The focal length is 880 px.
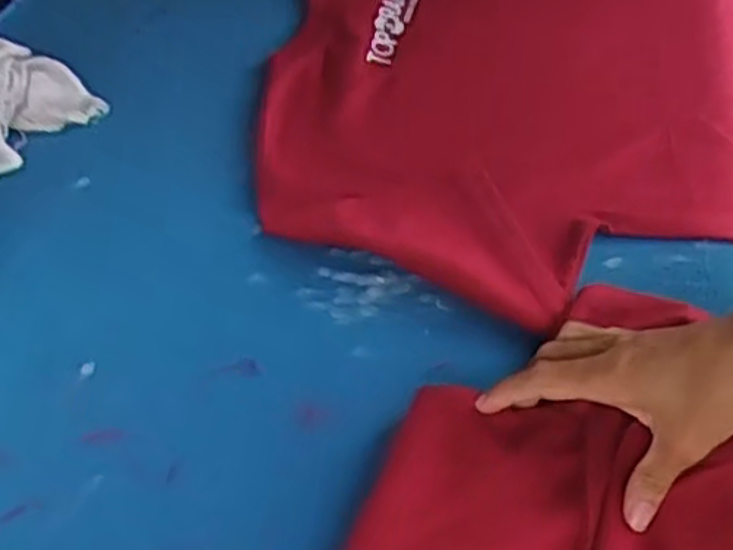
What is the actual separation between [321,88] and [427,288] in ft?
0.731

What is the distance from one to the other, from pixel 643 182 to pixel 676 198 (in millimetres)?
28

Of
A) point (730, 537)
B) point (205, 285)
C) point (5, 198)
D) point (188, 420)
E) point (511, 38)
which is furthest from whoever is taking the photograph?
point (511, 38)

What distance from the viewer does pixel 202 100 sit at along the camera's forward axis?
0.771 meters

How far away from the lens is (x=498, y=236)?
609mm

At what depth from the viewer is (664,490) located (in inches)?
17.35

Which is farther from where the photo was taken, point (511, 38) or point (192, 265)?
point (511, 38)

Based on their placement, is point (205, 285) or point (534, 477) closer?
point (534, 477)

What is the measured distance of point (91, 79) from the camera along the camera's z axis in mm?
777

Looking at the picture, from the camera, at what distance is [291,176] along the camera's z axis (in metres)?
0.681

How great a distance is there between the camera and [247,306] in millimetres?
605

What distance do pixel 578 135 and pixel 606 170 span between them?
1.80 inches

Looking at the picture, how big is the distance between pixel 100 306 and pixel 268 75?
0.796ft

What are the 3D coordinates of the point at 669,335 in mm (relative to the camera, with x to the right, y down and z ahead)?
(158, 31, 441)

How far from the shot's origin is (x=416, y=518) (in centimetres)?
45.6

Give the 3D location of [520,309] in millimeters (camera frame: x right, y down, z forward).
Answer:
(100, 22, 565)

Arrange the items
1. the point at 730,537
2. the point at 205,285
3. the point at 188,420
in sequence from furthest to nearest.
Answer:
the point at 205,285
the point at 188,420
the point at 730,537

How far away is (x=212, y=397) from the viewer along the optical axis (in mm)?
555

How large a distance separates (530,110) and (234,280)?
0.923 ft

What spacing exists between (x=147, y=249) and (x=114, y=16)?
304 millimetres

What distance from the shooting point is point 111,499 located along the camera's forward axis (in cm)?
51.5

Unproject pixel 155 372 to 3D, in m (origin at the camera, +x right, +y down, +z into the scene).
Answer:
(-0.123, 0.062, 0.573)

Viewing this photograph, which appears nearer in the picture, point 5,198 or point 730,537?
point 730,537
